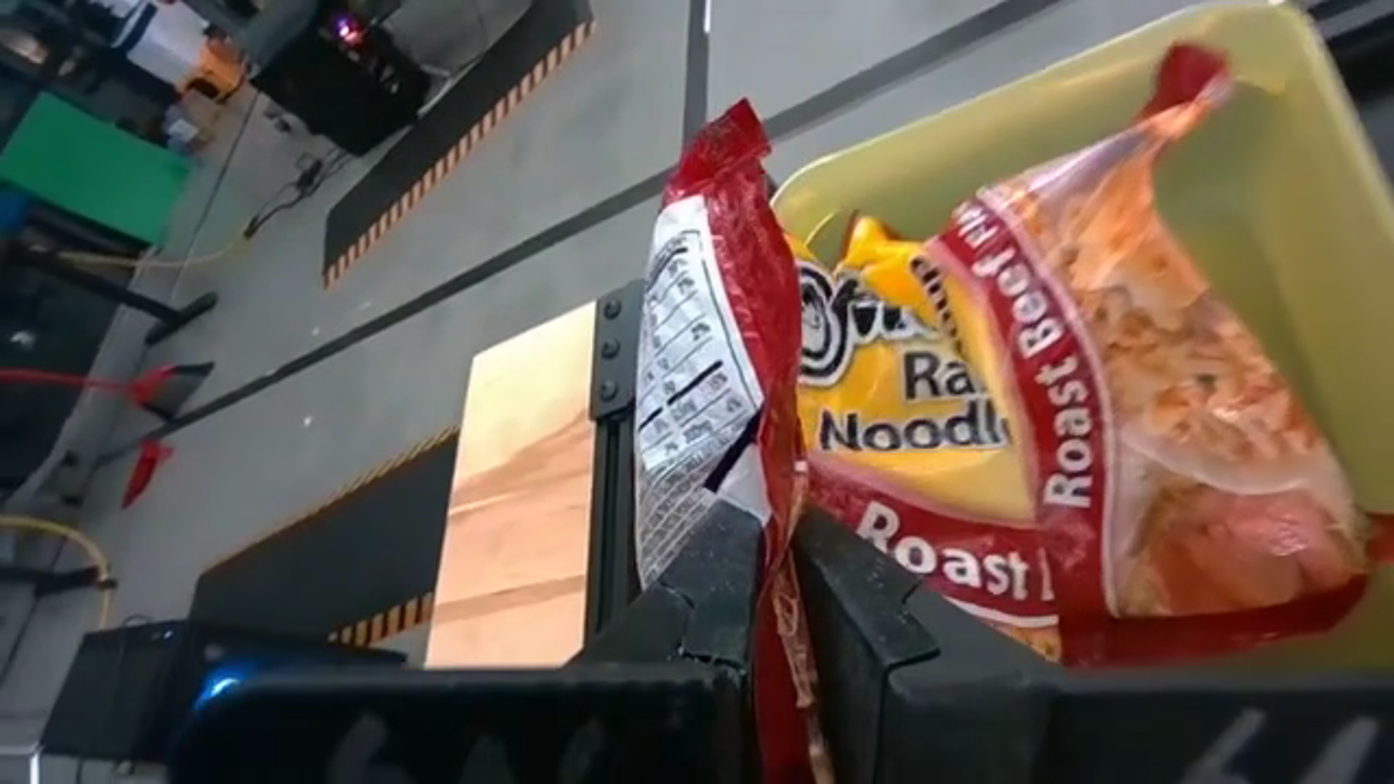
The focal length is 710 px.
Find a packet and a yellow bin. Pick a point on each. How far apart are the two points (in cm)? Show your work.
Packet: at (1203, 525), depth ~ 12.4 cm
Yellow bin: at (1270, 181), depth ~ 15.3 cm
Difference in the image plane ~ 7.9 cm
Depth difference = 15.3 - 12.4 = 2.9 cm
Distance = sqrt(difference in the image plane**2 + depth difference**2) = sqrt(7.9**2 + 2.9**2) = 8.4 cm
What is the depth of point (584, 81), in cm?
215.6
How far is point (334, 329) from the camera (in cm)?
246.1
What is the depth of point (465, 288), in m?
2.076
